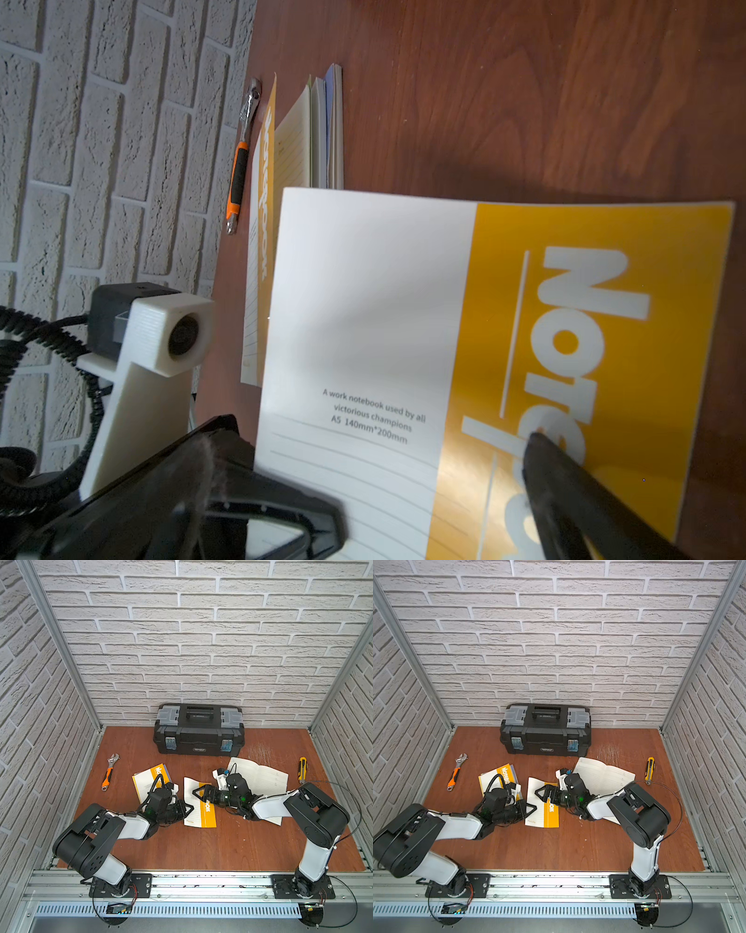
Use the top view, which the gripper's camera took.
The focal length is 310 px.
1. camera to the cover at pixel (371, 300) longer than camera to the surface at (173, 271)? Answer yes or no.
No
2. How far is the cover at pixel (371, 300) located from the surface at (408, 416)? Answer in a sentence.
The distance from the cover at pixel (371, 300) to the surface at (408, 416) is 4 centimeters.
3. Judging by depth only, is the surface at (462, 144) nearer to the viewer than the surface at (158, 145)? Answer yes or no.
Yes
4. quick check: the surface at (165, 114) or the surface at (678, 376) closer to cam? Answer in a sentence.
Of the surface at (165, 114) and the surface at (678, 376), the one in front from the camera's view is the surface at (678, 376).
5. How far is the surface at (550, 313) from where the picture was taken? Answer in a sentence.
The surface at (550, 313) is at a depth of 10 centimeters.
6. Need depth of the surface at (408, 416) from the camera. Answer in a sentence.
From the viewpoint of this photo, the surface at (408, 416) is 12 centimeters away.
